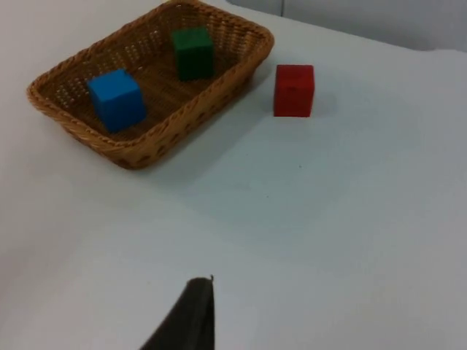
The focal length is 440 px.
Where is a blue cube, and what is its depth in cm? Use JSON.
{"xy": [115, 92], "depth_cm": 53.7}
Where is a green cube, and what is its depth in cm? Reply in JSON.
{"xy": [193, 45], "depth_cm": 59.7}
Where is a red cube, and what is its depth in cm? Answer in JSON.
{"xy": [294, 91], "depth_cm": 56.2}
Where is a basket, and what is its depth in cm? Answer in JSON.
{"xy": [149, 62], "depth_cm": 66.1}
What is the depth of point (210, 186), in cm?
51.9
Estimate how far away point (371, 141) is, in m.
0.564
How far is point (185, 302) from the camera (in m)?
0.101
